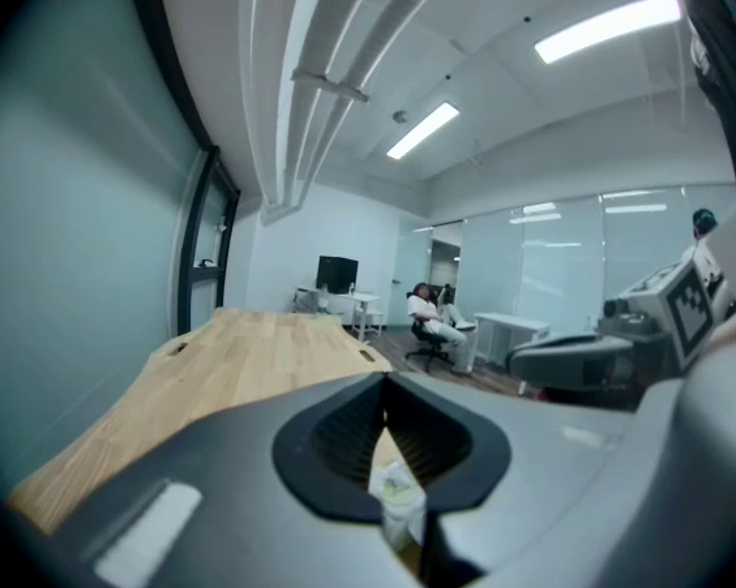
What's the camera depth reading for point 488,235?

9.2 ft

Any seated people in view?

yes

